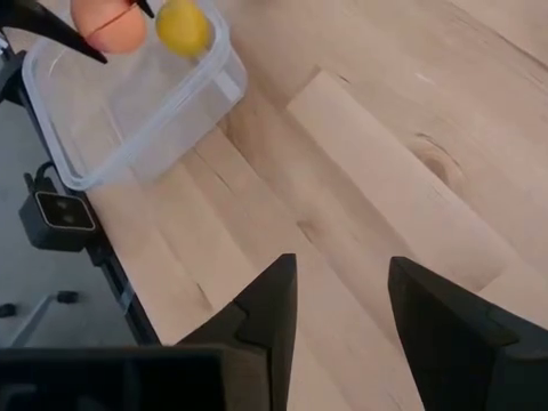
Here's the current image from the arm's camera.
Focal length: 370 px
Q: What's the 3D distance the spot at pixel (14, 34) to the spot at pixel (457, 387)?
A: The distance is about 62.8 centimetres.
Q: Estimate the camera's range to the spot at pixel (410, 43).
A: It's about 25.8 centimetres away.
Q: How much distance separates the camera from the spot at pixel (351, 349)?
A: Roughly 23.6 centimetres.
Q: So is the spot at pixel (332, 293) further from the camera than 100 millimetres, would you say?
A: Yes
